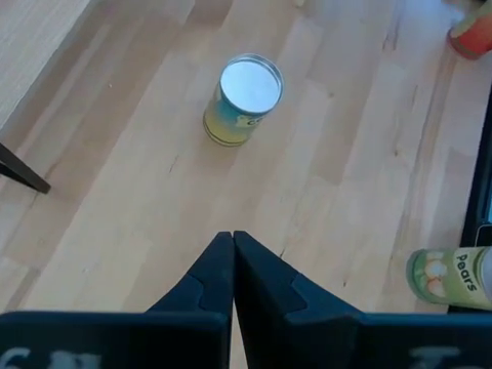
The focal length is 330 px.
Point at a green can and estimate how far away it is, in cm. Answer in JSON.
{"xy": [468, 277], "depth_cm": 34.5}
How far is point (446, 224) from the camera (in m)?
0.45
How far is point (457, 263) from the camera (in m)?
0.36
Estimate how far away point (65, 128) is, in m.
0.40
